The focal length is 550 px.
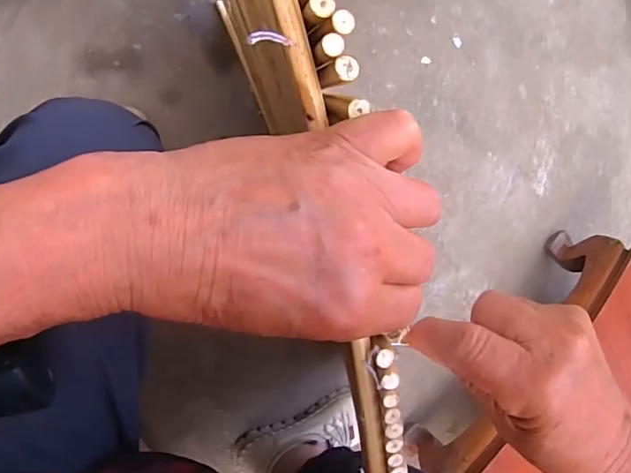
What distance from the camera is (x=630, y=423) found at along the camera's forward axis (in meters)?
0.233

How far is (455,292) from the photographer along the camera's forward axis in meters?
0.835

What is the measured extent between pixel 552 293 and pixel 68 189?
0.915 metres

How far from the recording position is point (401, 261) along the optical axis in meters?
0.195

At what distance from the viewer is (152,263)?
0.165 metres

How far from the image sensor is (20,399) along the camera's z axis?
18.5cm

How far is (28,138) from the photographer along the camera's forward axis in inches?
8.35

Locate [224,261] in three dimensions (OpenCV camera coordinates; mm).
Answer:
(-29, 8, 170)

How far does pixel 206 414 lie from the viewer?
2.334 ft

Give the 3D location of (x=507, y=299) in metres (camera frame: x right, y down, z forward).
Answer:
(0.091, 0.028, 0.242)

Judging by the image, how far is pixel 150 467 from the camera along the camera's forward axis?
0.325 m

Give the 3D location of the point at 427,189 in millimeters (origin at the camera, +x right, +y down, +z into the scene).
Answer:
(43, -18, 206)

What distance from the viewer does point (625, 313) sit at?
0.718 m
